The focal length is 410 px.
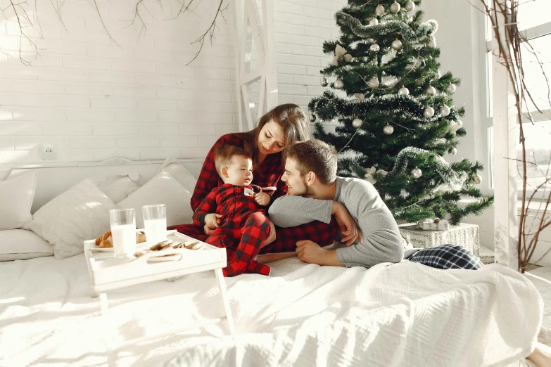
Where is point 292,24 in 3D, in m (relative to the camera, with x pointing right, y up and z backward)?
(0.15, 1.39, -3.61)

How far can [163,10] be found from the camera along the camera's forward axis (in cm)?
310

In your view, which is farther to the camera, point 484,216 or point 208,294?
point 484,216

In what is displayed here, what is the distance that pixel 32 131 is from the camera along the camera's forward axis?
2701 mm

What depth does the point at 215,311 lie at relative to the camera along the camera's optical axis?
1.32 metres

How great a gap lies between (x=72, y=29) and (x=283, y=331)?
8.71 feet

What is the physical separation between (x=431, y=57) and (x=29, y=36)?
103 inches

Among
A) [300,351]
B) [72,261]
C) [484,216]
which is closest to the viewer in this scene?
[300,351]

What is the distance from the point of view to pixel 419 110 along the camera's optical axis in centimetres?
269

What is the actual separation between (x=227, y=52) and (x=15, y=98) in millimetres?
1554

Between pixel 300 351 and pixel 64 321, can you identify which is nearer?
pixel 300 351

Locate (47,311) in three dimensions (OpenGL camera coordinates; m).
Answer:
(-0.75, -0.42, -1.35)

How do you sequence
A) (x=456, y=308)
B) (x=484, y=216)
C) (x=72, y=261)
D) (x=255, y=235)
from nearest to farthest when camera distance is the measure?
(x=456, y=308), (x=255, y=235), (x=72, y=261), (x=484, y=216)

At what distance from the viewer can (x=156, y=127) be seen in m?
3.09

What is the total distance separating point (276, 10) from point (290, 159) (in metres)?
2.16

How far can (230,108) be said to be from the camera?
11.1 ft

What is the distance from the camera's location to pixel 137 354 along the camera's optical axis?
105 cm

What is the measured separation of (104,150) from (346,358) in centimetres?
242

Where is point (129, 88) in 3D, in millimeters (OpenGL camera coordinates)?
(-1058, 692, -2990)

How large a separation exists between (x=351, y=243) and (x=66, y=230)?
1518 millimetres

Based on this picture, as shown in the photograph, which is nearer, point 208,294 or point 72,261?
point 208,294

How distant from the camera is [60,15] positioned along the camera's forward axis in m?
2.76

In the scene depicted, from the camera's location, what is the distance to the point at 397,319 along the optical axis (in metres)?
1.14
